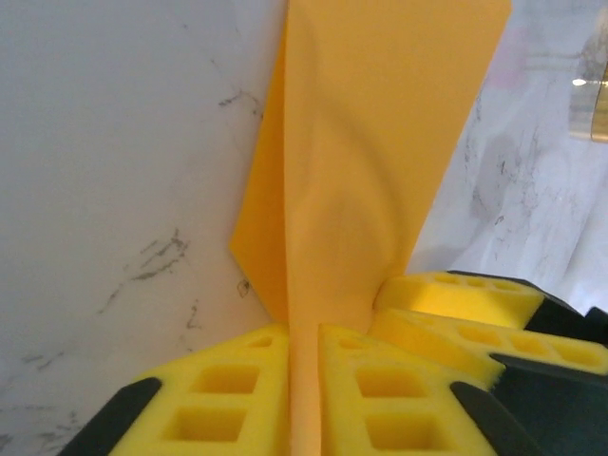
[request] When you look at this picture and think about how far things are from the camera, which would you say is nearer, point (551,161) or the paper near (370,142)?
[reply] That's the paper near (370,142).
[request] What distance separates point (275,142) from the camera?
[reply] 0.091 m or so.
[request] Can you tell if point (203,332) is closer to the camera than point (199,52)? (Y/N)
[reply] N
[request] For this image, determine the depth of point (263,50).
[reply] Looks like 0.081 m.
[request] I need the actual distance from the paper near (370,142) to point (199,52), not the on-screen one.
[reply] roughly 0.060 m
[request] Checking: how far is point (191,178) from my camera right now?
[reply] 0.079 m.
[request] Give me the range from the camera to point (42,226).
[reply] About 0.062 m.
